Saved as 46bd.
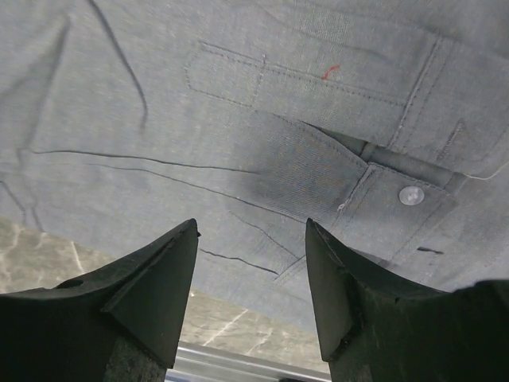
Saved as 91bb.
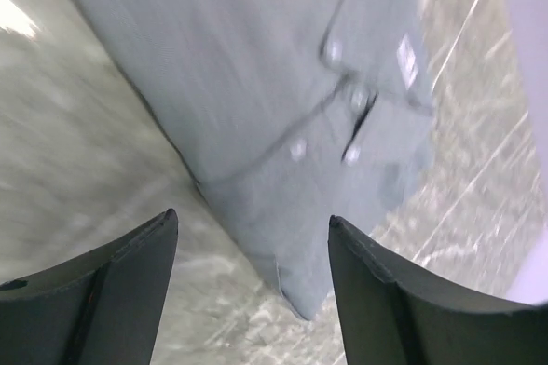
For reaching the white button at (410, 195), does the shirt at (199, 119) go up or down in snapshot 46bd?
down
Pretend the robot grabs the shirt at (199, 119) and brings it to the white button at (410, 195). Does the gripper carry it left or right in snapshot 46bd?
right
